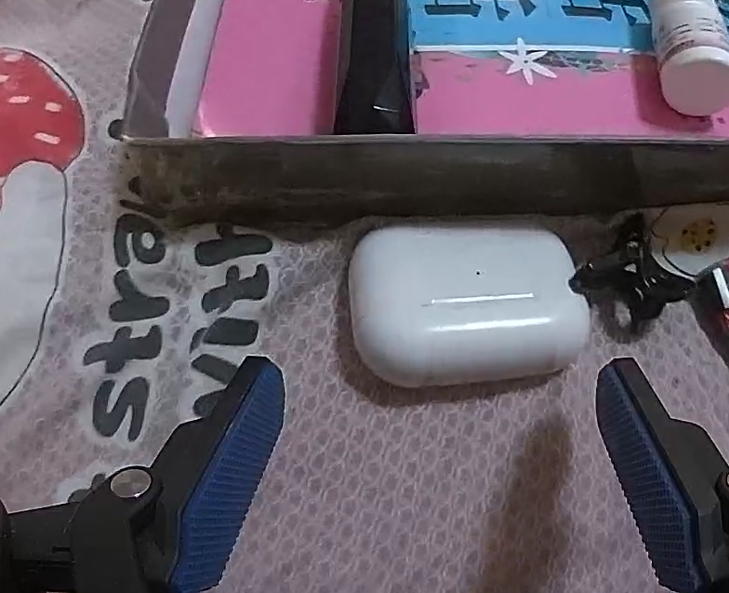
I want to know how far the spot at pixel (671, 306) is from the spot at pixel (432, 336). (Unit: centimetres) about 7.2 cm
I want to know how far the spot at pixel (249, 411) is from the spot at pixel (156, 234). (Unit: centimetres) about 6.7 cm
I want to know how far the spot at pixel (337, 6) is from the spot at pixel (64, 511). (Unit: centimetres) about 17.2 cm
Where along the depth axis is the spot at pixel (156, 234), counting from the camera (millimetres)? about 148 mm
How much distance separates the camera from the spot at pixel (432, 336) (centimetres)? about 13.0 cm
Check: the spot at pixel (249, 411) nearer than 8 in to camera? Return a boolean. true
